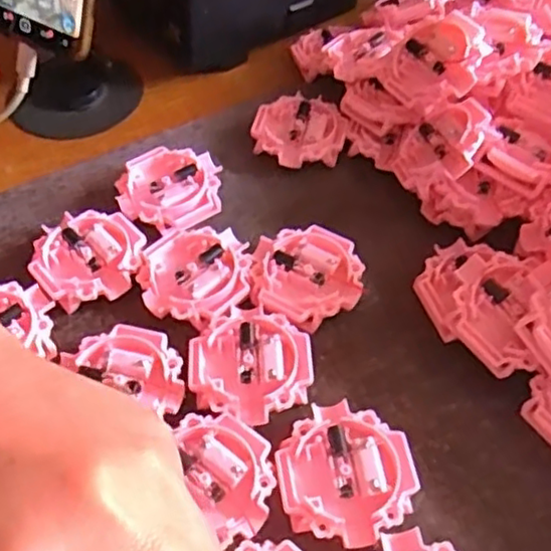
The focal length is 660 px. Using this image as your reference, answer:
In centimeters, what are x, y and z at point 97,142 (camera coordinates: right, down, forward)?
(-10.7, -8.0, 39.6)

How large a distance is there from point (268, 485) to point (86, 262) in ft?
0.457

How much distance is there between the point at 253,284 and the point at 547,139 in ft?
0.550

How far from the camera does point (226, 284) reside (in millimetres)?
308

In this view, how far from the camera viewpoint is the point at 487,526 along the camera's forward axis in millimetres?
258

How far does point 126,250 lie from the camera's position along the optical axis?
31.8cm

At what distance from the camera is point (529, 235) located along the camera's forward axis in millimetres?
317

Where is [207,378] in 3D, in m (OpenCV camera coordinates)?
(-0.029, 0.044, 0.283)

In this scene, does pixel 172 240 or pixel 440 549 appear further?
pixel 172 240

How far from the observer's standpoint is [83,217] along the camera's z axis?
33.0cm

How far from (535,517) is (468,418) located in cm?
4.6

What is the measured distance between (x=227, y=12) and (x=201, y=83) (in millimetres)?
47

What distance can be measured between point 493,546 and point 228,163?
9.23 inches

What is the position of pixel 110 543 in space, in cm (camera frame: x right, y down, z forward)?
(-3.8, 6.1, 15.1)

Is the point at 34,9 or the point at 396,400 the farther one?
the point at 34,9

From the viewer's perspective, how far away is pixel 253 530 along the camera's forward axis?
0.250 metres

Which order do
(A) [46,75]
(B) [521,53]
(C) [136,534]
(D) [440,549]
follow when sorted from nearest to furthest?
(C) [136,534]
(D) [440,549]
(B) [521,53]
(A) [46,75]

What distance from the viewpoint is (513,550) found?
0.253 meters

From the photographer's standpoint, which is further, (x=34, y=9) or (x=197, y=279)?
(x=34, y=9)

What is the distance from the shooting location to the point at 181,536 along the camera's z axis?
0.168 metres

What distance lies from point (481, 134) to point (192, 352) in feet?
0.557

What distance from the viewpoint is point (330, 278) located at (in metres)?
0.314

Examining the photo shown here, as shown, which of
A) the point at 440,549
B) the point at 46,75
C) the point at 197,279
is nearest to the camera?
the point at 440,549
